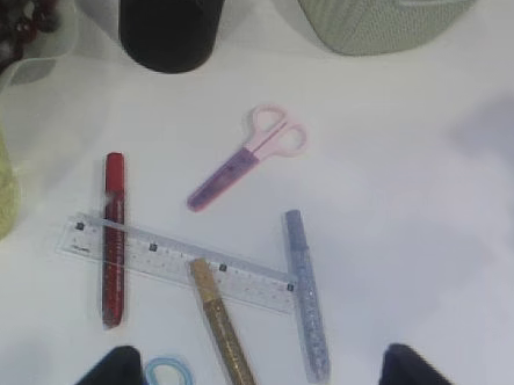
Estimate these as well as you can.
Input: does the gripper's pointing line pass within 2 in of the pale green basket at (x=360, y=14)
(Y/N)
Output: N
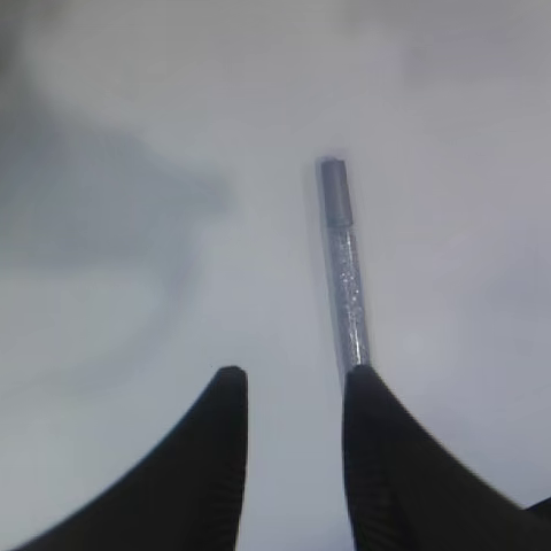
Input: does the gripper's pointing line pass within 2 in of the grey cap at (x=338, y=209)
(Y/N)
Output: Y
